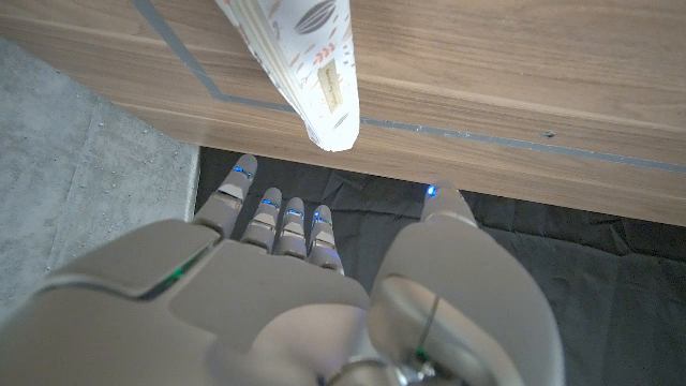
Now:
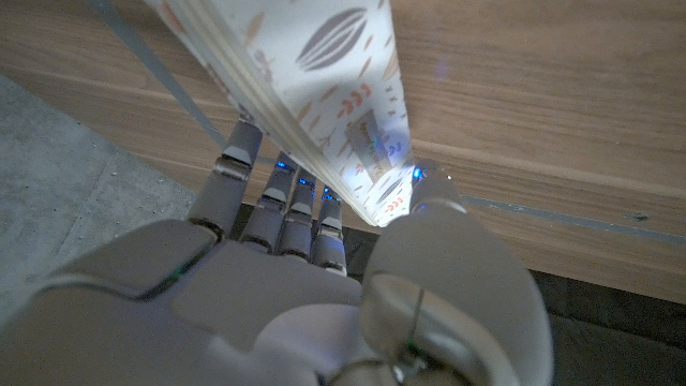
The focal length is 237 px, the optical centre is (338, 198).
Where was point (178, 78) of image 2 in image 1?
[172, 25]
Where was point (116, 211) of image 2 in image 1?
[109, 162]
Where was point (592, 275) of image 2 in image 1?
[529, 192]
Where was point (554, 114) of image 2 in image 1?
[477, 52]
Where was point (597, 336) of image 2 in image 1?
[532, 243]
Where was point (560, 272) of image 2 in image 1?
[506, 193]
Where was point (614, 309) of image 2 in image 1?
[548, 222]
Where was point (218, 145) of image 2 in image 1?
[206, 89]
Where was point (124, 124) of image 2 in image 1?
[110, 72]
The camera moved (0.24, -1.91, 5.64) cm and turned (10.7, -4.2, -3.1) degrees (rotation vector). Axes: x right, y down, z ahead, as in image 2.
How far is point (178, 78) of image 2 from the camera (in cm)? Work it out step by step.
Match in image 1: (172, 25)
Lens distortion: small, but non-square pixels can throw off triangulation
Estimated depth ≈ 18.9 cm
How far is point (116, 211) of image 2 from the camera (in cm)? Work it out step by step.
Match in image 1: (109, 162)
Lens distortion: small
Without the rotation = (109, 162) rotated by (-10.7, 4.2, 3.1) degrees = (144, 196)
Shift in x = 144 − 116 = 28 px
Pixels from centre = 144 − 338 = -194 px
Depth = (focal length × move right − pixels from centre × move ahead) ÷ shift = (237 × 0.24 − (-194) × 5.64) ÷ 28 = (56.88 − (-1094.16)) ÷ 28 = 1151.04 ÷ 28 = 41.1 cm
